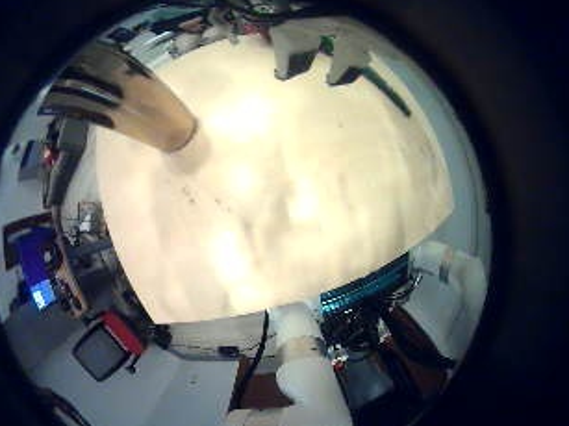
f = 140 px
point (169, 180) distance from lens = 21.6cm
measured depth of point (130, 295) = 66.3cm
point (297, 169) depth estimate = 25.8cm
